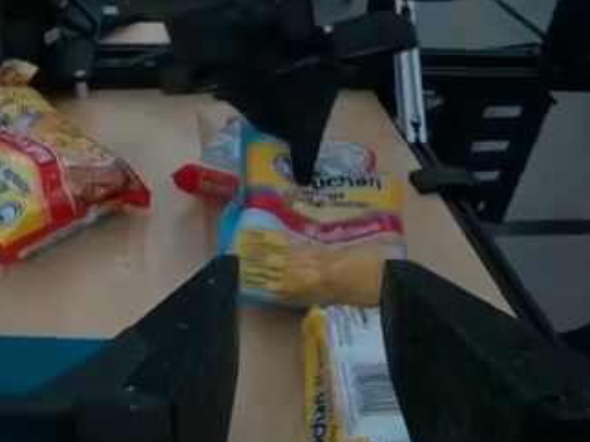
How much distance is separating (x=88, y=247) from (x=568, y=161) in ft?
7.350

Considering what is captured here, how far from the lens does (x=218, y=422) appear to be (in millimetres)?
83

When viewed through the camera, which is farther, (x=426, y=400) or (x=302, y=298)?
(x=302, y=298)

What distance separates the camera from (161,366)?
0.066 meters

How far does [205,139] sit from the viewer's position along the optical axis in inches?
21.10

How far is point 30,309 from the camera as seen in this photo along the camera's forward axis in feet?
1.188

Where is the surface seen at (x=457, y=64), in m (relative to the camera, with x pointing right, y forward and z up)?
(0.187, 0.683, 0.181)

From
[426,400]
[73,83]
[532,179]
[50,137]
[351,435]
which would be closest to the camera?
[426,400]

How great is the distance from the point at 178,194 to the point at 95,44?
0.774 ft

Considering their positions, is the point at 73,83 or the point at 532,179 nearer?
the point at 73,83

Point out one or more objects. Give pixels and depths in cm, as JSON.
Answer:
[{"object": "red-edged packet", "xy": [210, 183], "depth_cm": 45.1}]

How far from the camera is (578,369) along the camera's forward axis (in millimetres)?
68

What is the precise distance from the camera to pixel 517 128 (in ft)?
2.344

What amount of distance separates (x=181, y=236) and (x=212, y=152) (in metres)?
0.078

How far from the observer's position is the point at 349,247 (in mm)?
363

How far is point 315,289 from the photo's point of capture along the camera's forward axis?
351mm

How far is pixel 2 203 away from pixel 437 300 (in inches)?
14.79

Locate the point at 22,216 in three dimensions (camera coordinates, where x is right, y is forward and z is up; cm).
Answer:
(-18.2, 38.6, 0.3)
